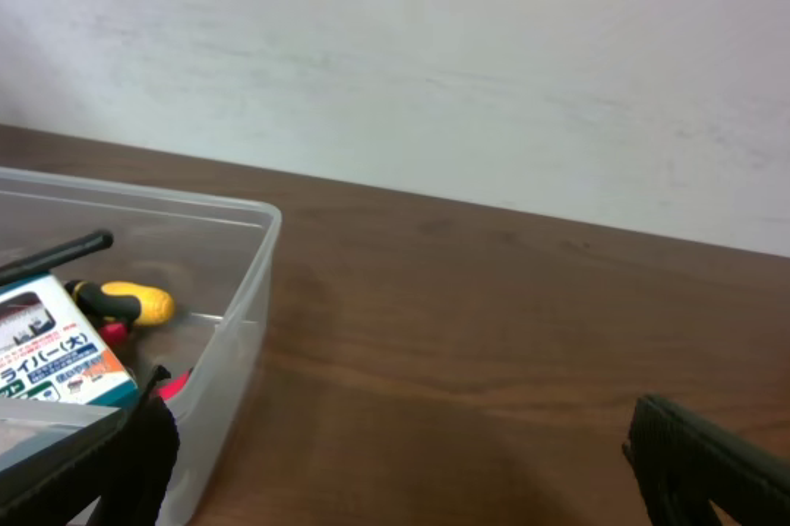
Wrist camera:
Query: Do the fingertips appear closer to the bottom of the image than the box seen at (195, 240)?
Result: Yes.
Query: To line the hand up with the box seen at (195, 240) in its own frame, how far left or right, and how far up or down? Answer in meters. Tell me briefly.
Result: Go 0.144 m left and 0.054 m down.
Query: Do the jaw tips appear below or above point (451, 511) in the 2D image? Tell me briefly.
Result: In the 2D image, the jaw tips are above point (451, 511).
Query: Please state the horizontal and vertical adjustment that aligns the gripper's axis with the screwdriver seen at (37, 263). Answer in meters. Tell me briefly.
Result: The gripper should go 0.226 m left and 0.052 m down.
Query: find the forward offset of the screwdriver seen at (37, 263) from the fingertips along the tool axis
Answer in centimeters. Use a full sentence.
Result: The approach depth from the fingertips to the screwdriver seen at (37, 263) is about 19.2 cm.
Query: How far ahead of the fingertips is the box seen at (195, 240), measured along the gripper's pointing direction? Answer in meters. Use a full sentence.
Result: The approach-axis offset between the TCP and the box seen at (195, 240) is 0.236 m.
